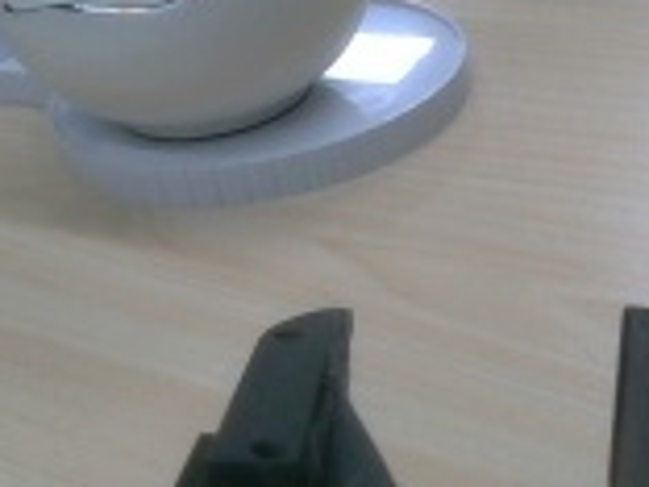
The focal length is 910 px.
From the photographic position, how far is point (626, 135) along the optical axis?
0.313 m

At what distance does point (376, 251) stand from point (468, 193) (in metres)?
0.041

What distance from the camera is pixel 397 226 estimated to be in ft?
0.944

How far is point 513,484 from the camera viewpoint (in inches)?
7.51

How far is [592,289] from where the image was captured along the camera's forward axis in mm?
243

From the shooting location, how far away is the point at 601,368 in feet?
0.711

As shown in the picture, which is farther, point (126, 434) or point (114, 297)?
point (114, 297)

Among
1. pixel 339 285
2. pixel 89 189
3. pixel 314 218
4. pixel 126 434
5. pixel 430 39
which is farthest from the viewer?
pixel 430 39

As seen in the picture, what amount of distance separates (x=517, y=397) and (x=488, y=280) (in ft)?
0.162

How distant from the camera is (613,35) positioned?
15.22 inches

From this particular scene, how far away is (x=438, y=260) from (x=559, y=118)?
0.318 ft

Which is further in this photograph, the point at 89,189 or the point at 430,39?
the point at 430,39

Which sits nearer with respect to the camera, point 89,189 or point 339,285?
point 339,285

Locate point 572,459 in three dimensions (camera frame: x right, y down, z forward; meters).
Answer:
(0.055, 0.048, 0.194)

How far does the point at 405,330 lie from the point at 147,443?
73 mm

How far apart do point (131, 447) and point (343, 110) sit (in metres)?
0.156

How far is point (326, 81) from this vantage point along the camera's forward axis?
13.99 inches

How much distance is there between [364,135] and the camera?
0.315 meters

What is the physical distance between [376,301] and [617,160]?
0.342 feet

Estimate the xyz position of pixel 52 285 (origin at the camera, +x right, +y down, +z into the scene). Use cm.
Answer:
(-8.5, 1.4, 29.2)

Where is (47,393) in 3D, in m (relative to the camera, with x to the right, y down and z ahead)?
(-0.073, 0.041, 0.246)

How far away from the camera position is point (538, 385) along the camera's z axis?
0.708ft

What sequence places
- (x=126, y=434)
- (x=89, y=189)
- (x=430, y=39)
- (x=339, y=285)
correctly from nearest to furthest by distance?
(x=126, y=434), (x=339, y=285), (x=89, y=189), (x=430, y=39)
